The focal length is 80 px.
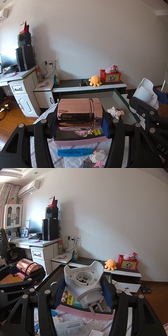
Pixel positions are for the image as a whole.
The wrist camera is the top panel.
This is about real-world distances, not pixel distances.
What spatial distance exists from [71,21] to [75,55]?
61.9 cm

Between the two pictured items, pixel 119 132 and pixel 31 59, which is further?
pixel 31 59

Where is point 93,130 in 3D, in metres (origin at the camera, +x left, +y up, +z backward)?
(-0.034, -0.152, -0.226)

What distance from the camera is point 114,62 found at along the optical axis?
4.522ft

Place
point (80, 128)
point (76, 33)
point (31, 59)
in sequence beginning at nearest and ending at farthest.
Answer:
point (80, 128), point (31, 59), point (76, 33)

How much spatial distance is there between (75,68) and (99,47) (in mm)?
563

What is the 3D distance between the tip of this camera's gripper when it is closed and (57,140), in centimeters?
13.2

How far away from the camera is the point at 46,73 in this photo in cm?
127.2

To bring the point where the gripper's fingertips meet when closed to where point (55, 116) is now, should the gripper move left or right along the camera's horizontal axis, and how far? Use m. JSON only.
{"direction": "left", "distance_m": 0.024}

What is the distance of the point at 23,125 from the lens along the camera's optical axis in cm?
5.7

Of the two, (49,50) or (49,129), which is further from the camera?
(49,50)

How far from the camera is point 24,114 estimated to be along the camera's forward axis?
99.6 centimetres

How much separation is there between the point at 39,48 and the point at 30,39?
0.226m

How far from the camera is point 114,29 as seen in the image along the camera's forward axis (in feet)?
3.641

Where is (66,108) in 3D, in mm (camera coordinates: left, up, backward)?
(21, -29, -89)

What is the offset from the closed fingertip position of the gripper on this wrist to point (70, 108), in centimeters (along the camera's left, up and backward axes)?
(0.6, 0.7, 4.1)

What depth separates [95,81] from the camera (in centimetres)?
116.4

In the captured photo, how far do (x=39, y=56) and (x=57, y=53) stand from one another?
340 mm

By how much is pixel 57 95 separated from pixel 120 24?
5.508 ft

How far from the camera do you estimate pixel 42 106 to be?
1153mm

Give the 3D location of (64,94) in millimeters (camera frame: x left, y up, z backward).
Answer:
(93, -51, -366)

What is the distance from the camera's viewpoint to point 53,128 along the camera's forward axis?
0.071 m

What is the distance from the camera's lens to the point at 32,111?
3.228 feet

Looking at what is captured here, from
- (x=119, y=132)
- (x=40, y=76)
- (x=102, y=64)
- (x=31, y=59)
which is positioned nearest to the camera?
(x=119, y=132)

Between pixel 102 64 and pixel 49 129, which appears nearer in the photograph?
pixel 49 129

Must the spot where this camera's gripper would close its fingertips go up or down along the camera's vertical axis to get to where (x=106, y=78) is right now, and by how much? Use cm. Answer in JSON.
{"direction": "up", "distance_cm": 13.0}

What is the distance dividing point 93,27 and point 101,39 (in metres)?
0.253
